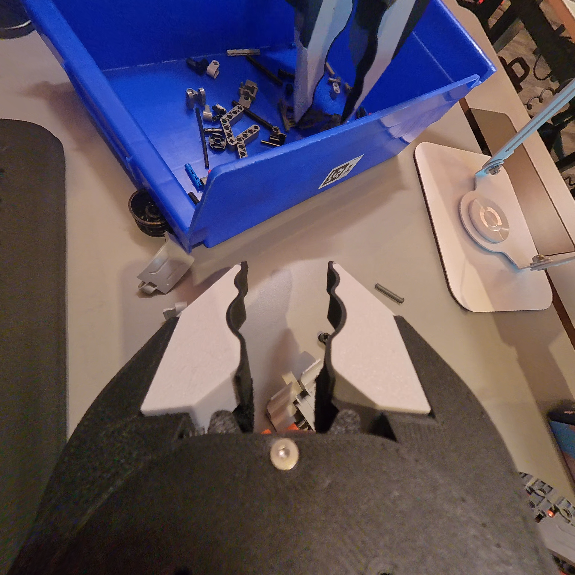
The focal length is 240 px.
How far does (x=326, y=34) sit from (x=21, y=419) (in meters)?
0.317

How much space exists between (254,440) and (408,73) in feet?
1.159

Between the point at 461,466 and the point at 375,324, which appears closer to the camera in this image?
the point at 461,466

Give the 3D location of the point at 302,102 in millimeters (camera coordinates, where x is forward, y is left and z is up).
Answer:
(228, -15, 175)

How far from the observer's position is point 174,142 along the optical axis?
21.3 cm

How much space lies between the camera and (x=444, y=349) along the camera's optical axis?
239 millimetres

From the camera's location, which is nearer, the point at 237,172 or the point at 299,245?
the point at 237,172

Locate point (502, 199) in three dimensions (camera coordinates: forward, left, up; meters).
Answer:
(0.330, -0.295, 0.120)

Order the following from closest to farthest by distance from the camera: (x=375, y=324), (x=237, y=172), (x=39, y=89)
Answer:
1. (x=375, y=324)
2. (x=237, y=172)
3. (x=39, y=89)

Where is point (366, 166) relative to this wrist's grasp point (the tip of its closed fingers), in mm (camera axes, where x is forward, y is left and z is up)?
(105, -84, 114)

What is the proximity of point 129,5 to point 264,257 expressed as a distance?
22.2 cm

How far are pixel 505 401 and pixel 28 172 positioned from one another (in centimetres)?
44.0

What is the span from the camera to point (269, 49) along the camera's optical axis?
0.282 m

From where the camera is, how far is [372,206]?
0.866 feet

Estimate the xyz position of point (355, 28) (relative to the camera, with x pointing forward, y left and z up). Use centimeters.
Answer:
(22.2, -6.3, 23.9)

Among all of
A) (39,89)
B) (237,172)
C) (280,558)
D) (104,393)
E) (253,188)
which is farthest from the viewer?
(39,89)

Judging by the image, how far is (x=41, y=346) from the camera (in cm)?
13.8

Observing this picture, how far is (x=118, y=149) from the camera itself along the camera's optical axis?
0.165 m

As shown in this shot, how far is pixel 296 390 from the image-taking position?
186 mm

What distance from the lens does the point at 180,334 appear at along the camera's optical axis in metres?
0.083

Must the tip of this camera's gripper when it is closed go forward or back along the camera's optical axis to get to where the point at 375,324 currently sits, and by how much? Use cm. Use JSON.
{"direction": "back", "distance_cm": 6.4}

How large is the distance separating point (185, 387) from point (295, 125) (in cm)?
27.9

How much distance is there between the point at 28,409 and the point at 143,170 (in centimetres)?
14.6

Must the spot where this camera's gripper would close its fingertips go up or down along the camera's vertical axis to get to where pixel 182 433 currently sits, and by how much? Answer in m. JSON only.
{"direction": "down", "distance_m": 0.050}

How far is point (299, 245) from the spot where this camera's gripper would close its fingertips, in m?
0.076

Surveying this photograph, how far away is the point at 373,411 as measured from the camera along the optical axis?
0.063 metres

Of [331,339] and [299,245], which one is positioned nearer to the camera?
[331,339]
